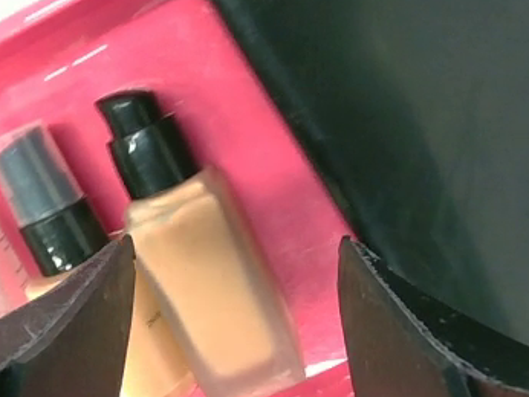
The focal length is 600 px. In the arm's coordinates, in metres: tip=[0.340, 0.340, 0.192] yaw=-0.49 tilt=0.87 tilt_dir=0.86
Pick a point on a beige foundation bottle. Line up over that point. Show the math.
Beige foundation bottle: pixel (187, 226)
Going straight down, the gripper lands at: (212, 242)
Gap right in the picture ≈ -0.007 m
Gap up in the picture ≈ 0.005 m
Picture right, in the arm's axes = (cos(yaw), sin(yaw)) = (cos(-0.49), sin(-0.49)) = (0.882, -0.471)
Picture up, in the arm's axes = (-sin(yaw), cos(yaw)) = (0.471, 0.882)
Move = gap right × picture right + gap up × picture up = -0.007 × (0.882, -0.471) + 0.005 × (0.471, 0.882) = (-0.004, 0.008) m
Target = tip + move = (0.340, 0.340) + (-0.004, 0.008) = (0.336, 0.348) m
Length of the move = √((-0.004)² + 0.008²) = 0.009 m
Lined up before the move (within 0.02 m)? 0.009 < 0.02, so yes
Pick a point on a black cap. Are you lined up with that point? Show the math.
Black cap: pixel (149, 148)
Going straight down, the gripper lands at: (212, 242)
Gap right in the picture ≈ -0.018 m
Gap up in the picture ≈ 0.027 m
Picture right, in the arm's axes = (cos(yaw), sin(yaw)) = (cos(-0.49), sin(-0.49)) = (0.882, -0.471)
Picture up, in the arm's axes = (-sin(yaw), cos(yaw)) = (0.471, 0.882)
Move = gap right × picture right + gap up × picture up = -0.018 × (0.882, -0.471) + 0.027 × (0.471, 0.882) = (-0.003, 0.032) m
Target = tip + move = (0.340, 0.340) + (-0.003, 0.032) = (0.337, 0.372) m
Length of the move = √((-0.003)² + 0.032²) = 0.032 m
Lined up (within 0.02 m)? 0.032 ≥ 0.02, so no
